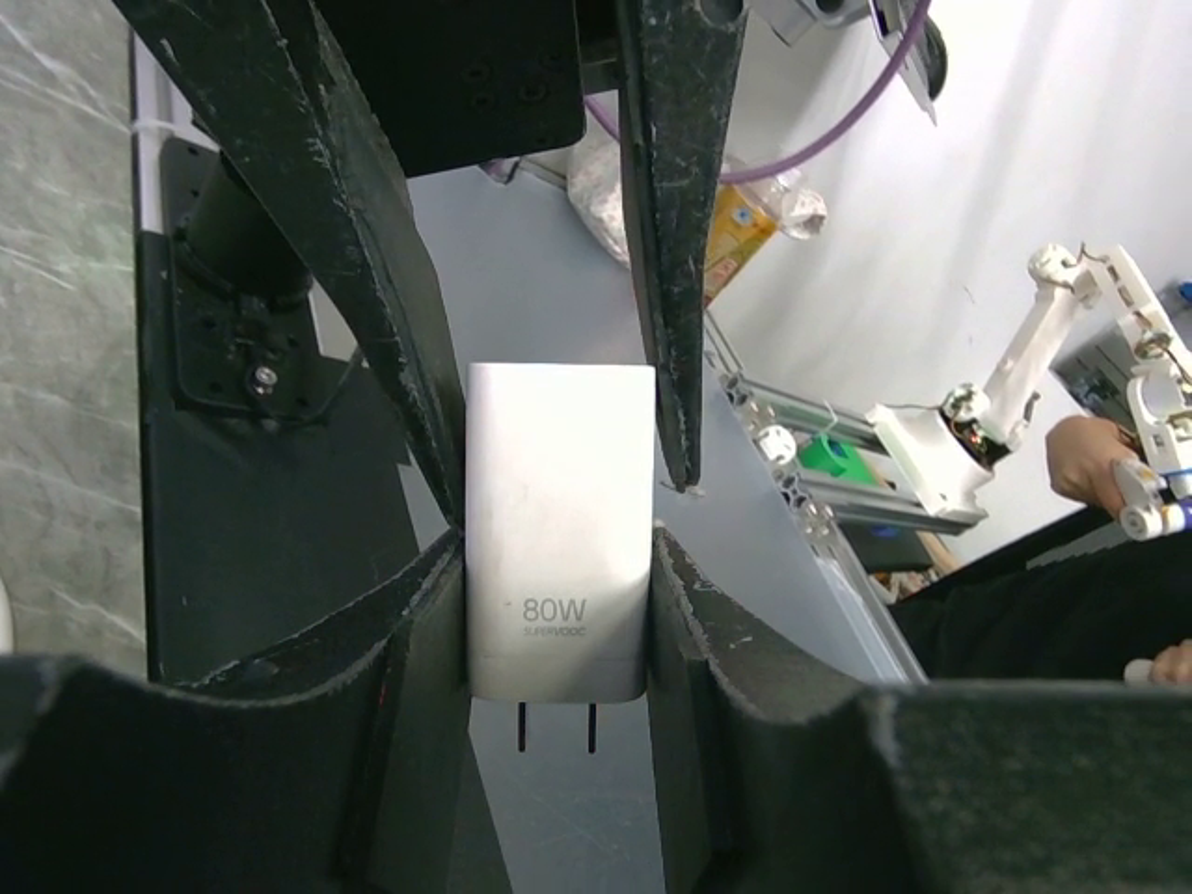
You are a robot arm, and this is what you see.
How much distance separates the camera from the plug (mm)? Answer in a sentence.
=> The distance between the lens and the plug is 117 millimetres.
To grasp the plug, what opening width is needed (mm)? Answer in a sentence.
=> A gripper closing on the plug needs an opening of about 30 millimetres.
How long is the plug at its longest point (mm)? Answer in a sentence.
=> End to end, the plug spans about 55 millimetres.
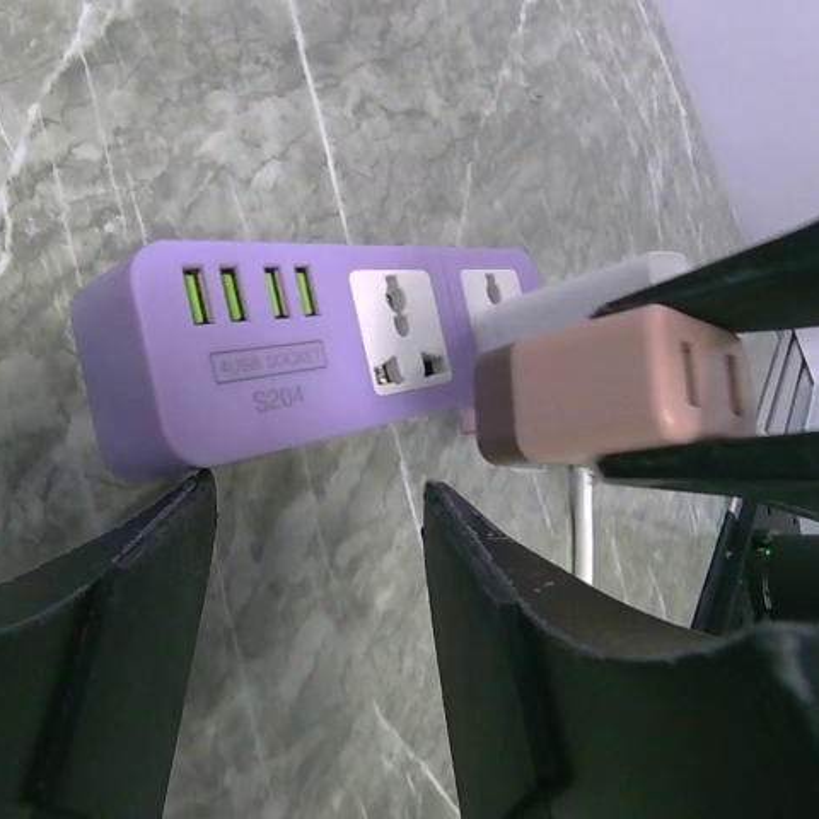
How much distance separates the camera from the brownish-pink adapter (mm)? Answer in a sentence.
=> The distance between the lens and the brownish-pink adapter is 133 millimetres.
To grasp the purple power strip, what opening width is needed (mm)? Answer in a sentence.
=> A gripper closing on the purple power strip needs an opening of about 48 millimetres.
